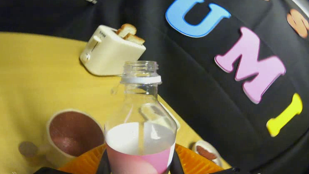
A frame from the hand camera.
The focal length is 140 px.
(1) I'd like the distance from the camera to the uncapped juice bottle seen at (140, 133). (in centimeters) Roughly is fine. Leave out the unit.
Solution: 9
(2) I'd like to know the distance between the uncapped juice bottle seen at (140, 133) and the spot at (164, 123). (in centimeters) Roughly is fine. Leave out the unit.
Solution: 2
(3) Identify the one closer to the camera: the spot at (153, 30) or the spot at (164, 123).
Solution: spot at (164, 123)
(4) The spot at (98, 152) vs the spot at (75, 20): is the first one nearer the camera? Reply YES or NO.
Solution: YES.
